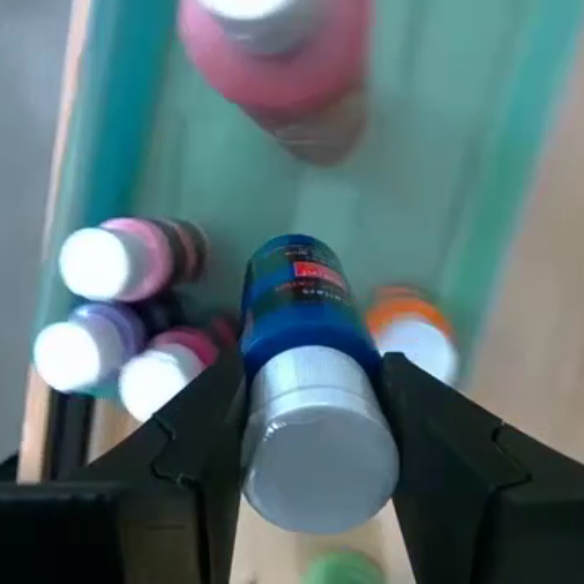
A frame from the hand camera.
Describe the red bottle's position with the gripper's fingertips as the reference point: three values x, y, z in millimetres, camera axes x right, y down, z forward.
(-8, -77, 13)
